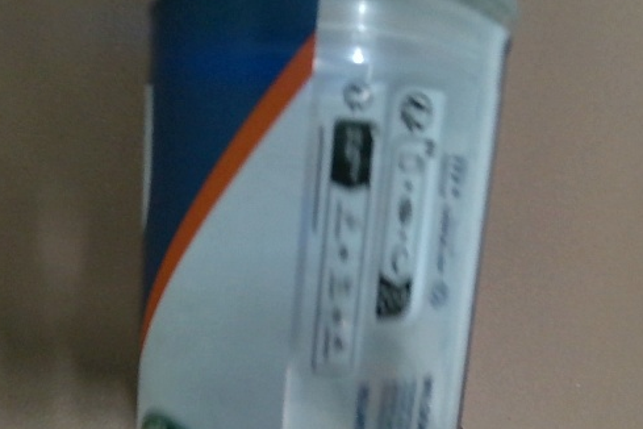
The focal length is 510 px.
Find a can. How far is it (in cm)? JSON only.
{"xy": [322, 91], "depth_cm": 7.9}
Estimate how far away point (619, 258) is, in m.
0.17
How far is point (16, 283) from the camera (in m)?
0.15
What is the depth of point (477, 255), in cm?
11.9
